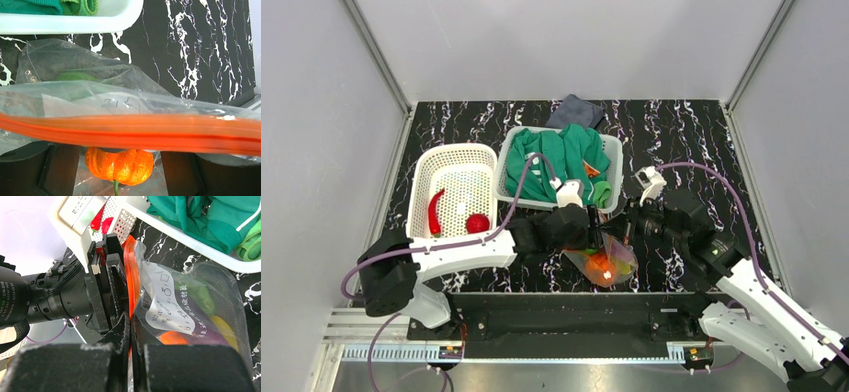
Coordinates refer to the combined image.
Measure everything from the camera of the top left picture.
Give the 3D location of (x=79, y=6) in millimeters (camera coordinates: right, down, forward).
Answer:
(-54, -97, 192)

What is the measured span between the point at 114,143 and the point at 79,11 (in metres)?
0.17

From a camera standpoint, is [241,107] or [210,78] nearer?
[210,78]

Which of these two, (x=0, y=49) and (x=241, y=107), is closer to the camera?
(x=0, y=49)

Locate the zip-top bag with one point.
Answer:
(113, 107)

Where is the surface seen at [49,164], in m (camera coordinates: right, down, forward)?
(-0.036, 0.030, 0.080)

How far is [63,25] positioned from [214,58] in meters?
0.36

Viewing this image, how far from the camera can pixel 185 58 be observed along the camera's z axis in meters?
0.36

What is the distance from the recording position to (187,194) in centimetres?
8.2

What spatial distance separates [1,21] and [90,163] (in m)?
0.14

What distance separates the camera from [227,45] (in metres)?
0.43

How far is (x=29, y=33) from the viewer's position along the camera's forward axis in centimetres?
12.7

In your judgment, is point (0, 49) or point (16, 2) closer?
point (16, 2)

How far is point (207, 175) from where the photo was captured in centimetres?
6.4

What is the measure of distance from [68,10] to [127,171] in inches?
7.21

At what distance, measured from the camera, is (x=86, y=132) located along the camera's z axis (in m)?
0.08

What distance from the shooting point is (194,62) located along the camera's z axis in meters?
0.38

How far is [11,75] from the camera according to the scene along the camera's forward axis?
20.9cm
